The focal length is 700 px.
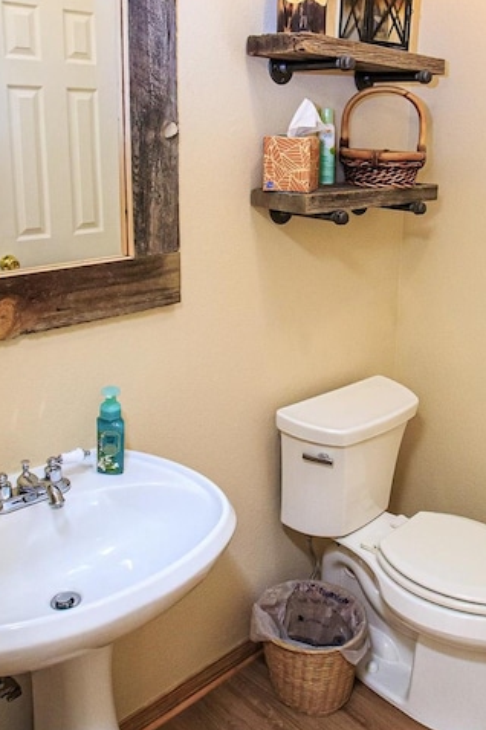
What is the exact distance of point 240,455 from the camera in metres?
1.96

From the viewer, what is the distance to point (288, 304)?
6.41ft

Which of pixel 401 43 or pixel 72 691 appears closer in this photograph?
pixel 72 691

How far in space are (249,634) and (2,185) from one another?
142cm

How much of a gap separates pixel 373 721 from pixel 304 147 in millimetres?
1494

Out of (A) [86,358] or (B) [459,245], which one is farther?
(B) [459,245]

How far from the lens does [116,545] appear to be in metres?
1.49

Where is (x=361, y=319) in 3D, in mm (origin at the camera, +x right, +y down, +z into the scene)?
(380, -147, 2190)

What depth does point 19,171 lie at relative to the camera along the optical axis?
4.56 feet

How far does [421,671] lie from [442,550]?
306 mm

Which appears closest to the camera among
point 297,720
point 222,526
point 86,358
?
point 222,526

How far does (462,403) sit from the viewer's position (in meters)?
2.17

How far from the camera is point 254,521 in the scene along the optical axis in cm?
205

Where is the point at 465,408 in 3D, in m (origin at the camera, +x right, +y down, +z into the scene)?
(0.71, 0.14, 2.17)

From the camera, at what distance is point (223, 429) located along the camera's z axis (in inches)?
74.7

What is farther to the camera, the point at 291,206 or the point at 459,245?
the point at 459,245

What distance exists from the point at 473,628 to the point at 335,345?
861 mm

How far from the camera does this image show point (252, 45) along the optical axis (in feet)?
5.25

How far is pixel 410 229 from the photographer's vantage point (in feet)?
7.18

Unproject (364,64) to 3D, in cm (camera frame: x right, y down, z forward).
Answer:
(31, -77, 168)

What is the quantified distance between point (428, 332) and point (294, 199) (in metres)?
0.81

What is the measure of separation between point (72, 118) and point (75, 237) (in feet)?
0.79

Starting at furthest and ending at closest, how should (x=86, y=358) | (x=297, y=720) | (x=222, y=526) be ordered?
1. (x=297, y=720)
2. (x=86, y=358)
3. (x=222, y=526)
